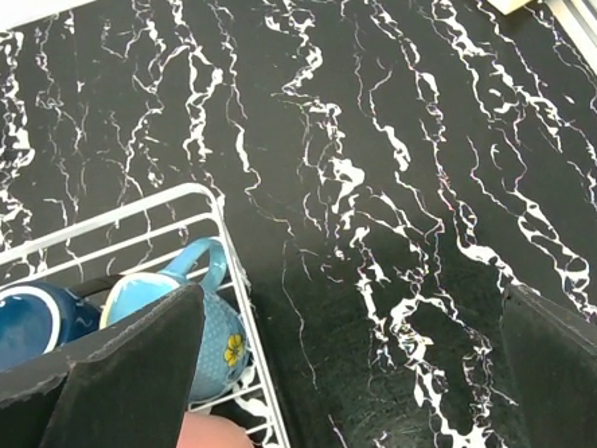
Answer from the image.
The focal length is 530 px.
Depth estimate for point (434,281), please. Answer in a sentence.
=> Point (434,281) is at a depth of 42.8 centimeters.
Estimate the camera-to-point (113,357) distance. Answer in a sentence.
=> The range from the camera to point (113,357) is 9.8 centimeters.
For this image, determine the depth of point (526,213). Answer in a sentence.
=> The estimated depth of point (526,213) from the camera is 43.5 centimeters.
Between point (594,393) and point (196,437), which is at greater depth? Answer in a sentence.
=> Between point (594,393) and point (196,437), the more distant from the lens is point (196,437).
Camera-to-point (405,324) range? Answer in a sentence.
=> Point (405,324) is at a depth of 41.8 centimeters.
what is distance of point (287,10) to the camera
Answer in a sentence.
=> The depth of point (287,10) is 59.9 centimeters.
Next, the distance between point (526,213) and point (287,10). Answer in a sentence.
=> Measured point to point, point (526,213) and point (287,10) are 35.1 centimeters apart.
